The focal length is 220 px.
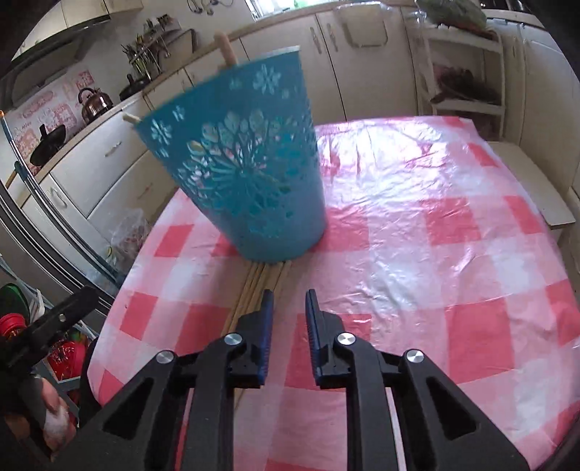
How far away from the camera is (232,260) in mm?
221

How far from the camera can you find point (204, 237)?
25.9 centimetres

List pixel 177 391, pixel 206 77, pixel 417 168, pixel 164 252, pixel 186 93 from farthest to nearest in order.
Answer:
pixel 206 77 > pixel 164 252 > pixel 417 168 > pixel 186 93 > pixel 177 391

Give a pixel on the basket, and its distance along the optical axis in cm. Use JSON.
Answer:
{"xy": [246, 163], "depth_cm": 12.4}

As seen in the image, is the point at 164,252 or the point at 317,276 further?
the point at 164,252

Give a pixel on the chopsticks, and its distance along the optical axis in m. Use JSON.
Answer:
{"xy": [254, 286], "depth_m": 0.193}

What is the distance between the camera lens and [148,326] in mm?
194

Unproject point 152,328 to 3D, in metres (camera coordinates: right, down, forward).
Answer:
(-0.146, 0.090, 0.192)

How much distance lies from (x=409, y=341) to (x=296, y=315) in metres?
0.09

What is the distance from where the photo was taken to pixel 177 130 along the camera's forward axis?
0.10m

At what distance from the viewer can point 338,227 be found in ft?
0.69

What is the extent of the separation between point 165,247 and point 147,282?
0.183 ft

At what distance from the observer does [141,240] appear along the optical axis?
0.82m

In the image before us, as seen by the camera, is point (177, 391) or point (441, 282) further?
point (441, 282)

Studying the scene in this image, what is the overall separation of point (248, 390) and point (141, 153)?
1.42 metres

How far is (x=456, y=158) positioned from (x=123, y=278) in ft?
3.09

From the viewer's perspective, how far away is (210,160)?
0.383ft

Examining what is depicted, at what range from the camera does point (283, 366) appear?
141mm

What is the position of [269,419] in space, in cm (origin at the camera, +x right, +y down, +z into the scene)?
(-1.4, 11.9, 11.5)
